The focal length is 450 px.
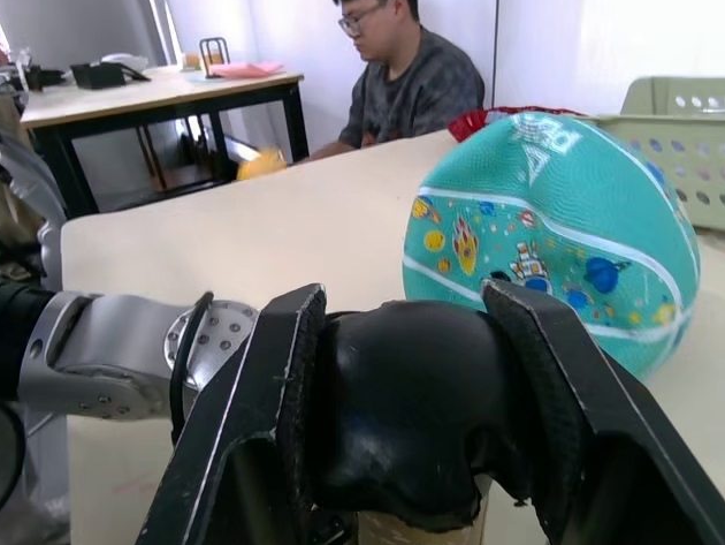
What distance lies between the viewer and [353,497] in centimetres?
6.4

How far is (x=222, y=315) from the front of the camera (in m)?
0.239

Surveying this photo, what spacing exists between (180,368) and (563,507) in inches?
7.46

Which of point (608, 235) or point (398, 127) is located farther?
point (398, 127)

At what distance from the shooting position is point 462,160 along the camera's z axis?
0.931ft

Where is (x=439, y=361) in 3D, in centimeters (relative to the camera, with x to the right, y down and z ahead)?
(1.2, 1.4, 7.0)

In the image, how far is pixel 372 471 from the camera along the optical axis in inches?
2.48

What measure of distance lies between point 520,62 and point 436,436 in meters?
1.014

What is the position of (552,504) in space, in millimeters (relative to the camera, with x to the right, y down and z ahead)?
(28, 34, 65)

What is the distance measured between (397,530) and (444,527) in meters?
0.016

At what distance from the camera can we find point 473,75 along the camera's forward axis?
3.552 ft

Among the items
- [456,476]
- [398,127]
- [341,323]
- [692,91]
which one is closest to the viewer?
[456,476]

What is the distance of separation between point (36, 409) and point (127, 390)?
4.9 cm

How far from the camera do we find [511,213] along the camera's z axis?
0.265 m

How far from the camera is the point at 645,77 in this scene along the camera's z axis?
0.617 metres

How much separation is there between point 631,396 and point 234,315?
20.9cm

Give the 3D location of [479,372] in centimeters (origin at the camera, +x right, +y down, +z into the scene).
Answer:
(1.8, 1.5, 7.0)

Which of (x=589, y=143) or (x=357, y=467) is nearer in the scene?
(x=357, y=467)

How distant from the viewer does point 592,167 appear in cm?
22.7

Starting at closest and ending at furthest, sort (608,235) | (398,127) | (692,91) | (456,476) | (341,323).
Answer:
(456,476) < (341,323) < (608,235) < (692,91) < (398,127)

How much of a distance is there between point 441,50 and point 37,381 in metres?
1.163

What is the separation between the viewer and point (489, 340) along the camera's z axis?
0.248 feet

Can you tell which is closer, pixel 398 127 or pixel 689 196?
pixel 689 196
